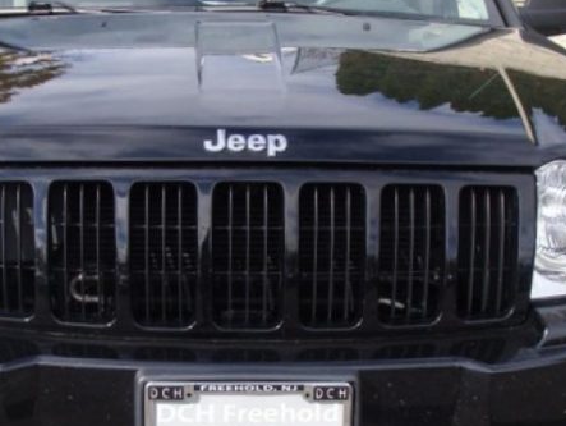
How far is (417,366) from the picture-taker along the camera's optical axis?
84.5 inches

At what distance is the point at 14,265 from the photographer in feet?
7.24

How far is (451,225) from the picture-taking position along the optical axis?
2.26 m

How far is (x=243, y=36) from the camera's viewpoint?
9.68 ft

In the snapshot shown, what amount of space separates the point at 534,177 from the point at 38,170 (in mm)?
981

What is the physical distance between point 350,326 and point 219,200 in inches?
14.0

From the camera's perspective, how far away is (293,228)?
2208 millimetres

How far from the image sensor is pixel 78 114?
232 cm

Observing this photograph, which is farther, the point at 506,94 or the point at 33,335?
the point at 506,94

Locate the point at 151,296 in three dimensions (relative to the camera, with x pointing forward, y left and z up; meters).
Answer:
(2.22, 0.26, -0.16)

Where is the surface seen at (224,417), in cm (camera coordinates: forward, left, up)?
(211, 11, -38)

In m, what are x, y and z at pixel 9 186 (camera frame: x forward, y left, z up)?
(2.21, 0.53, 0.05)

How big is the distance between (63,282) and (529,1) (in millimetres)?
2286

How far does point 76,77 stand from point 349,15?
110cm

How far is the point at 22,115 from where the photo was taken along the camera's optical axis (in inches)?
91.2

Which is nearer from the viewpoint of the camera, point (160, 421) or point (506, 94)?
point (160, 421)

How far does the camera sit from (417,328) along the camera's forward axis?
2.25 m

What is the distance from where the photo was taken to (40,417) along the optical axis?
2.10 m

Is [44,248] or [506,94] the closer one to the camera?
[44,248]

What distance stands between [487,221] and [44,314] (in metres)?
0.89

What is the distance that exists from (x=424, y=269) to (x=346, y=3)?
5.18 feet
